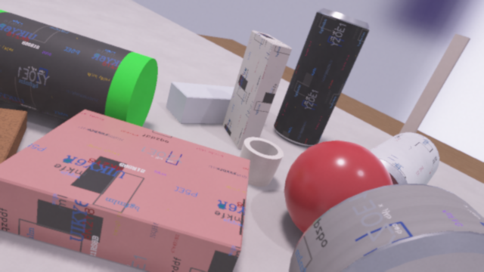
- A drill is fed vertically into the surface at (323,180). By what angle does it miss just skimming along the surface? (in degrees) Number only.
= 27
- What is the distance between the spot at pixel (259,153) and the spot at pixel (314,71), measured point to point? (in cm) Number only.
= 12
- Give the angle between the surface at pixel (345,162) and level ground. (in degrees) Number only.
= 34
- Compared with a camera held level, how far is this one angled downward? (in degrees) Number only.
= 24
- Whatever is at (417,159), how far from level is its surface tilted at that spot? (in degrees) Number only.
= 26
